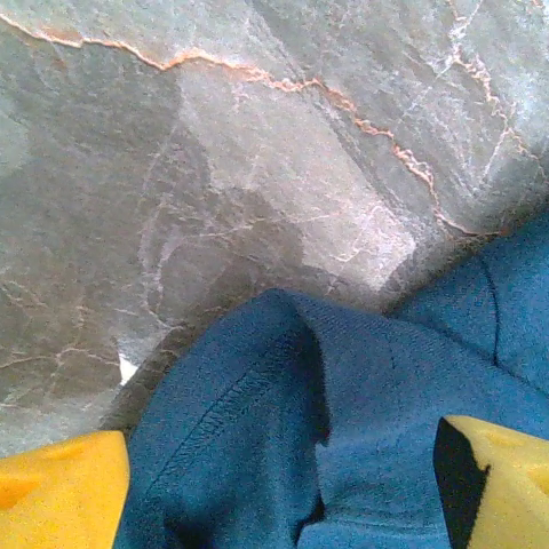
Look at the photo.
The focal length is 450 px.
**Question:** What's the left-right separation from the fingertips to the navy cloth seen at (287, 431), in millimeters? Just the number. Use signs: + is right.
**Answer:** 2

**Question:** Quick check: fingertips to the navy cloth, along the approach axis, how far, in millimeters? Just the number.
**Answer:** 11

